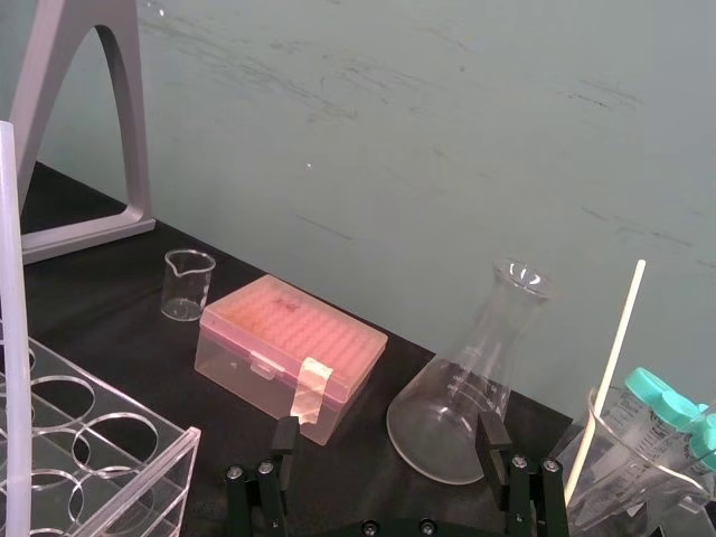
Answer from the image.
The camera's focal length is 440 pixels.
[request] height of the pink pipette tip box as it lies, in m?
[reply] 0.055 meters
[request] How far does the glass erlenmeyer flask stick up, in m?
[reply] 0.147 meters
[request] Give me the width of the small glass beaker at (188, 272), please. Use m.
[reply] 0.034 meters
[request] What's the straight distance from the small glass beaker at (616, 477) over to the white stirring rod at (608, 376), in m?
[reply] 0.064 meters
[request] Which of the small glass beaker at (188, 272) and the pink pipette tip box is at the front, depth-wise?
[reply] the pink pipette tip box
